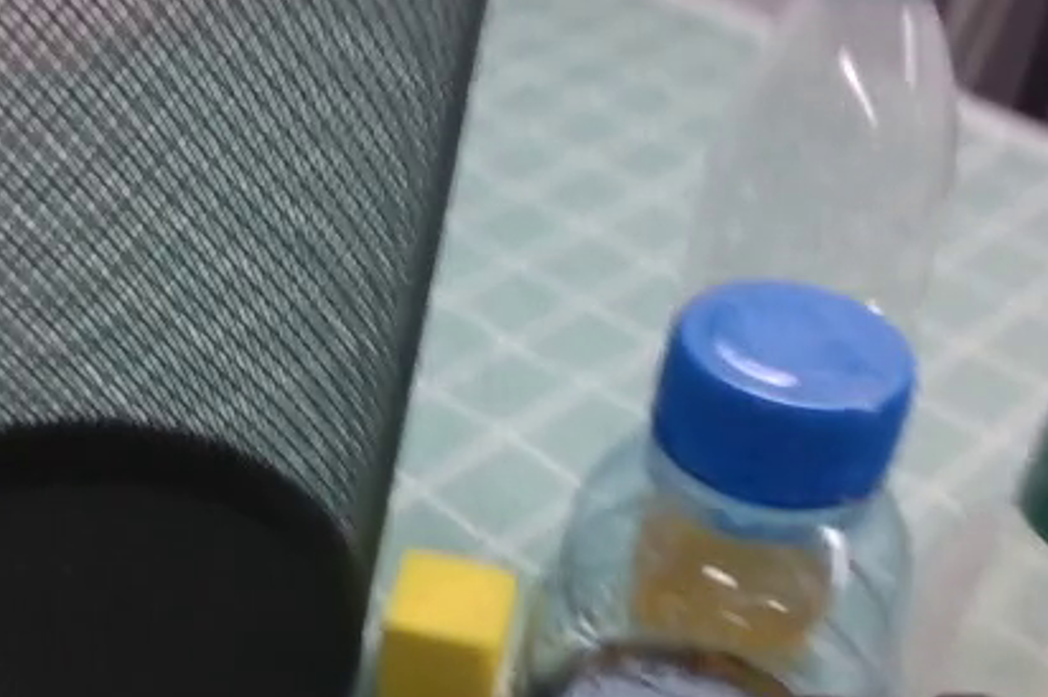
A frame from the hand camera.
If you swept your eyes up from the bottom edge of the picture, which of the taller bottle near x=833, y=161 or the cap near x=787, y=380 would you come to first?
the cap

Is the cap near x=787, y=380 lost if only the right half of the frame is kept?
no

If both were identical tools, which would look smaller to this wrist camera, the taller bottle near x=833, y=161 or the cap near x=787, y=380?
the taller bottle

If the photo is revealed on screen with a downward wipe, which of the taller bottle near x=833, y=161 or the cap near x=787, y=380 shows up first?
the taller bottle

